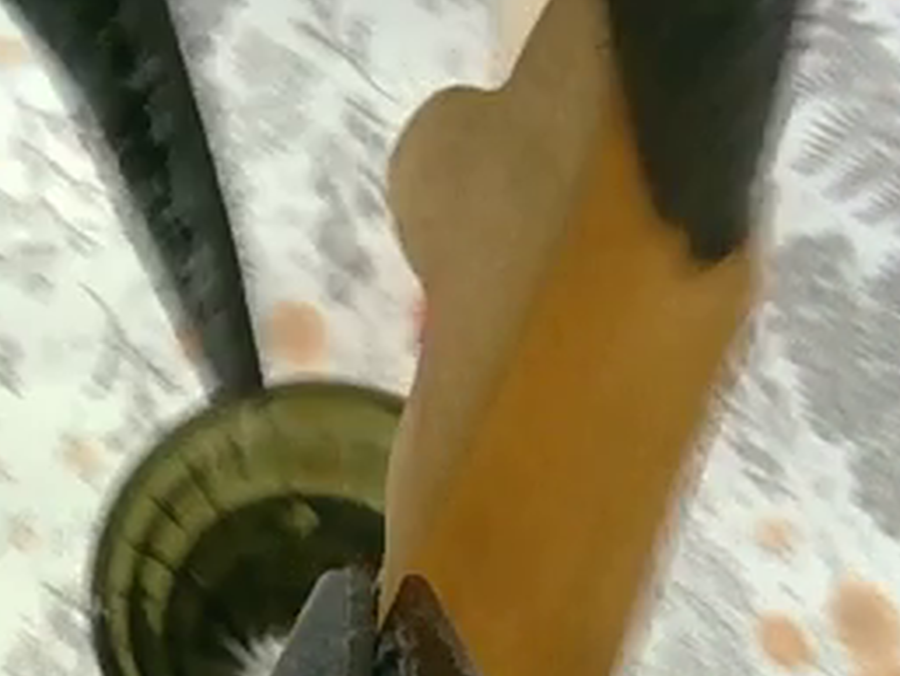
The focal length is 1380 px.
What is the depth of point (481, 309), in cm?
15.1
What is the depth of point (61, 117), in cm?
59.2
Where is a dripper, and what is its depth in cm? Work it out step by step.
Position in the image: (218, 541)
Opposite edges: (101, 668), (384, 392)
Span in pixels = √((384 − 101)² + (668 − 392)²) = 395 px
True span ≈ 9.3 cm
Distance = focal length × true span ÷ span in pixels = 1380 × 9.3 ÷ 395 = 32.5 cm
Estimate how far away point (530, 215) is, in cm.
14.5
